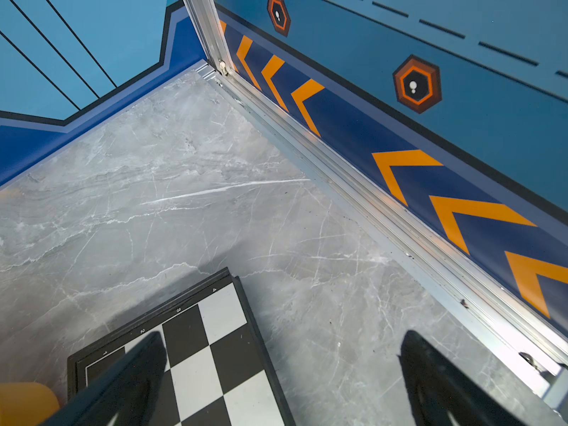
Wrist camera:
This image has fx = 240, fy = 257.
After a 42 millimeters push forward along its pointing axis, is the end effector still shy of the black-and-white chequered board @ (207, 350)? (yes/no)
Yes
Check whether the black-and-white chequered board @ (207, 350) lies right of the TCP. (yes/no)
No
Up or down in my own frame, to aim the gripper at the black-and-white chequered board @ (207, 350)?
Down
